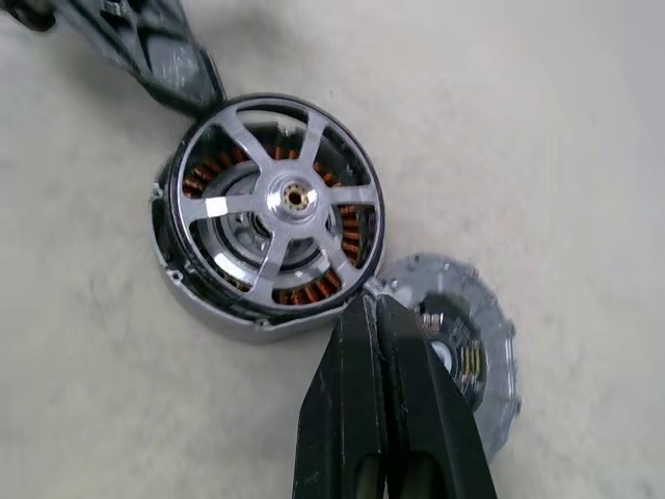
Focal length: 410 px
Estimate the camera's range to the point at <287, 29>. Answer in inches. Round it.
About 8 inches
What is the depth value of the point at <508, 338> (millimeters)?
About 138 millimeters
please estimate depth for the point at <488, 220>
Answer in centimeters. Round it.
About 18 centimeters
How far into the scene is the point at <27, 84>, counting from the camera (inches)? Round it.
About 5 inches
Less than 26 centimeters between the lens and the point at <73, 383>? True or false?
True
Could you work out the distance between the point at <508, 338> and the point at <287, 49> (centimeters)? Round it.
About 15 centimeters
